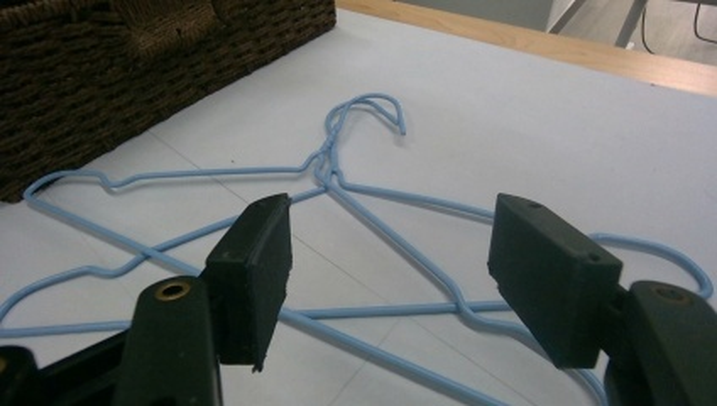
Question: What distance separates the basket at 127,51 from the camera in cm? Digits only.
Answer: 29.0

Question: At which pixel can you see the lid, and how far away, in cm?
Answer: Not in this picture.

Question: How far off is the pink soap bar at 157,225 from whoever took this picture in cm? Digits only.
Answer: Not in this picture.

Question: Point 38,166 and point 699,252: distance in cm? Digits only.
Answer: 45.1

